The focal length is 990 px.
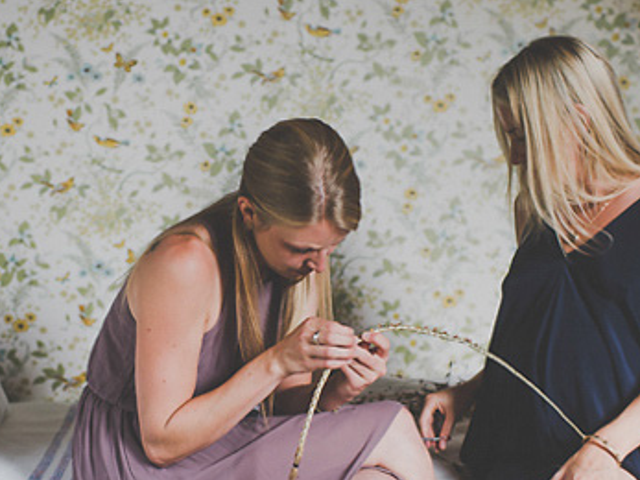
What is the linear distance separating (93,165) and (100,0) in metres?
0.41

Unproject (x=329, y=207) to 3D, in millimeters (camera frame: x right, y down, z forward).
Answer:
(13, -49, 1532)

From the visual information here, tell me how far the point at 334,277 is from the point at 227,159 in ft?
1.34

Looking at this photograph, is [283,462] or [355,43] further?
[355,43]

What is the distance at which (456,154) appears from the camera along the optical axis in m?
2.58

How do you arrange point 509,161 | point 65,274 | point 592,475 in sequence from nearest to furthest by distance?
1. point 592,475
2. point 509,161
3. point 65,274

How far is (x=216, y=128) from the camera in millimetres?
2524

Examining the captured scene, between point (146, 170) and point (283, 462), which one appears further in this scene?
point (146, 170)

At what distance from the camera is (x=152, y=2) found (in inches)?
98.6

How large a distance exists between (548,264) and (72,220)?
126 centimetres

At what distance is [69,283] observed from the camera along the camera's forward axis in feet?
8.25

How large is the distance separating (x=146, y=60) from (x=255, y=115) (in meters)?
0.31

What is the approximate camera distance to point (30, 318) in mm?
2510

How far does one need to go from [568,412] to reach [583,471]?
0.18 m

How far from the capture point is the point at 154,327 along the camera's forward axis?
1.53 meters

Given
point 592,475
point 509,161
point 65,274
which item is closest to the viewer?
point 592,475

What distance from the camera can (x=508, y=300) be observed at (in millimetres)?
1838

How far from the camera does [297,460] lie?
152 cm

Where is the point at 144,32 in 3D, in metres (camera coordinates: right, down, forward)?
(-0.45, -0.53, 2.50)

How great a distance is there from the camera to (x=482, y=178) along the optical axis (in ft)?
8.49

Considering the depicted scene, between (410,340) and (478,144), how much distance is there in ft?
1.72

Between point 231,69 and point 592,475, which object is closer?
point 592,475

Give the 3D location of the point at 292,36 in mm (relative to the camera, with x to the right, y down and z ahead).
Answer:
(-73, -513, 2535)
